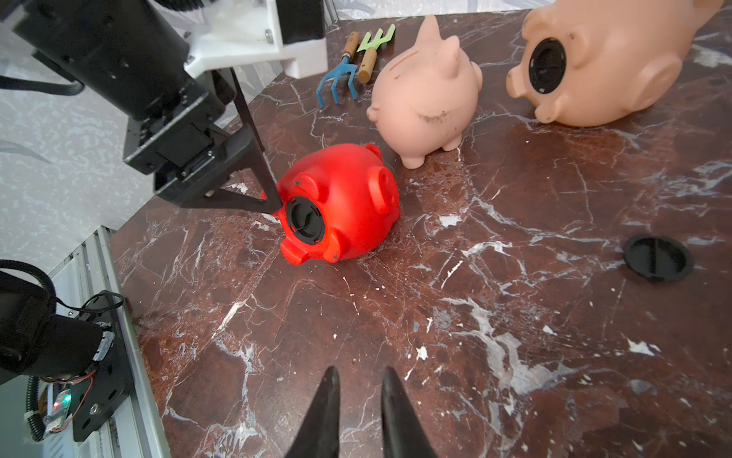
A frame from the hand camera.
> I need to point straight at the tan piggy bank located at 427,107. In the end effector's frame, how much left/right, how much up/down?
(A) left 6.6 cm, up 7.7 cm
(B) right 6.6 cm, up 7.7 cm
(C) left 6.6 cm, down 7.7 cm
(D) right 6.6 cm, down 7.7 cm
(B)
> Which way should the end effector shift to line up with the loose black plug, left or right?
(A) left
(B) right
(B)
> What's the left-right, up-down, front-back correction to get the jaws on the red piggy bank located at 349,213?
Left 0.9 cm, up 0.6 cm, forward 13.2 cm.
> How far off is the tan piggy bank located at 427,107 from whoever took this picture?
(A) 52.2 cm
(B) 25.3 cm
(B)
